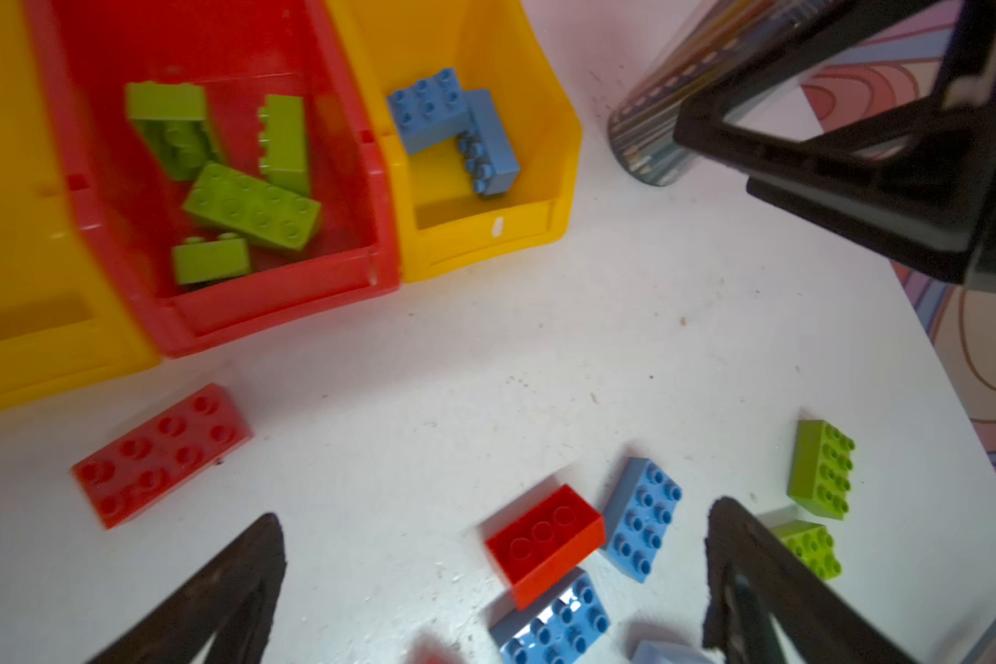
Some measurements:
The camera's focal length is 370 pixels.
Operator: Of the two upright gridlines in a rule-of-thirds overlay, which one, right or left, is more distant from the lime brick near [233, 201]? Return JSON.
Robot: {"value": "right"}
Operator: To find the lime brick near [233, 201] in a copy of this photo flipped top-to-bottom, should you look on the right or left? Return JSON.
Robot: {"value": "left"}
Operator: To grab the red lego near [126, 477], should the gripper head left or right in the camera's view? Return JSON.
Robot: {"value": "left"}
Operator: To push the red lego near [126, 477] off the farther of the photo's left and right edges, which side of it do I poke, right or left? Return JSON.
Robot: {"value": "left"}
